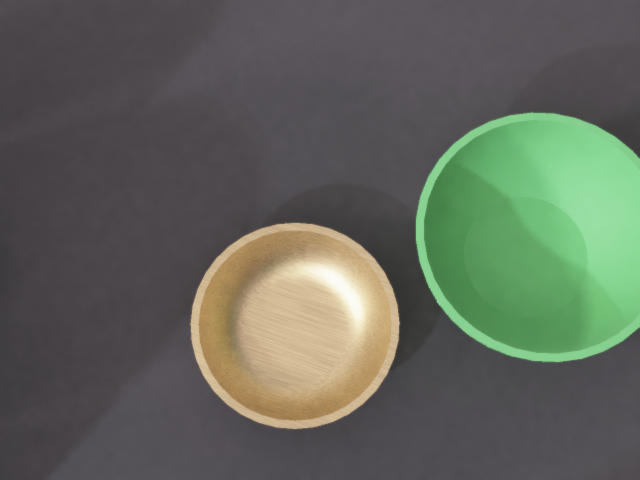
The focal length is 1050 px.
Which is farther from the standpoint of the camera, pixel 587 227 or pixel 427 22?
pixel 427 22

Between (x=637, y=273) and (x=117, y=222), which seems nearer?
(x=637, y=273)

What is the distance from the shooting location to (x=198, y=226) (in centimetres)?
43.2

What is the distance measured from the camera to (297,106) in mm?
446

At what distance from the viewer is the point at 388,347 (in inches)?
15.71

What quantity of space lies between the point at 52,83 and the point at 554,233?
0.720 ft

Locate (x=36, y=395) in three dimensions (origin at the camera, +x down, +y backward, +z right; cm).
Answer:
(6.1, -41.3, -11.1)

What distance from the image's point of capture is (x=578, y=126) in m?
0.40

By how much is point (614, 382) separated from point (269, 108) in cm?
18.0

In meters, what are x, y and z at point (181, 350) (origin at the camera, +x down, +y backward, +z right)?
(0.044, -0.419, -0.055)

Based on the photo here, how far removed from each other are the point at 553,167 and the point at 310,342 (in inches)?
4.74

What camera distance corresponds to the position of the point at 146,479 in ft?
1.33

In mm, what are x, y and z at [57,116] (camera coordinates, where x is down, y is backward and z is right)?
(-52, -443, -111)

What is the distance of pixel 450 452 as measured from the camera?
16.12 inches

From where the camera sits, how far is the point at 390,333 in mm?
401

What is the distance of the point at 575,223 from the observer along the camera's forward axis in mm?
429

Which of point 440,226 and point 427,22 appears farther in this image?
point 427,22

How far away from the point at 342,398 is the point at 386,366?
0.02m

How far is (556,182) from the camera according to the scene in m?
0.43

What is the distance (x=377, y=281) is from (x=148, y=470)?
0.377ft
